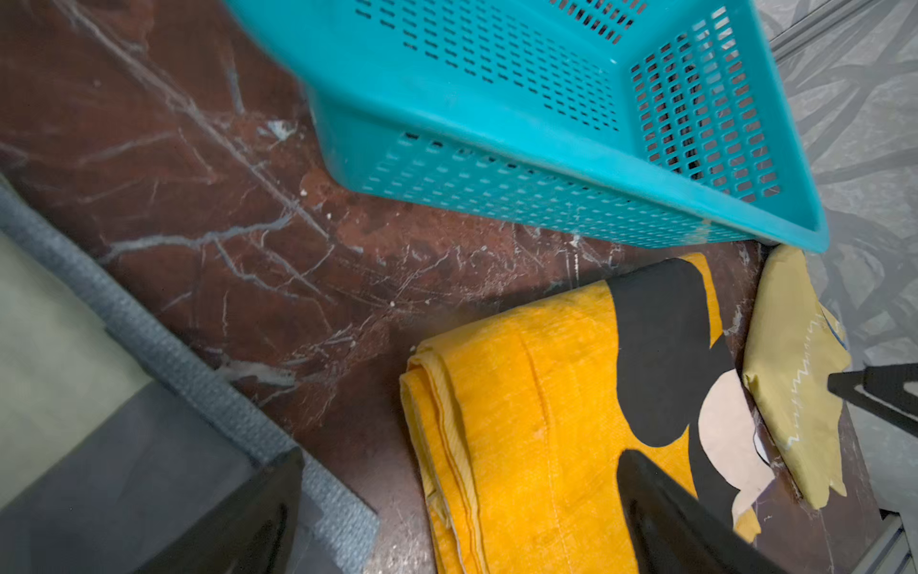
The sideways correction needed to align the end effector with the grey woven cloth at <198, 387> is 9.5cm left.
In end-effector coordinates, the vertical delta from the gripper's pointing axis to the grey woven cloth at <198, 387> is 0.3cm up.
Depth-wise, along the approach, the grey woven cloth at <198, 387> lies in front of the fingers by 2.7cm.
